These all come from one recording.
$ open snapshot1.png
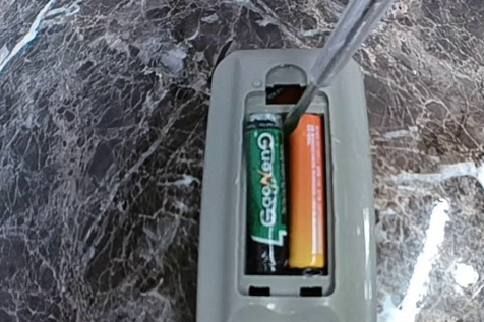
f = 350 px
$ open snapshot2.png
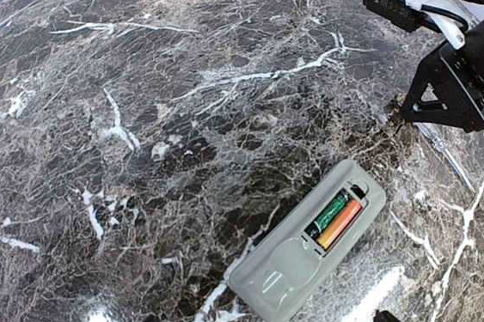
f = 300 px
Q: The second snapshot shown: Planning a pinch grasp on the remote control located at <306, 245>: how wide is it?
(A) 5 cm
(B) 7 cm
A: A
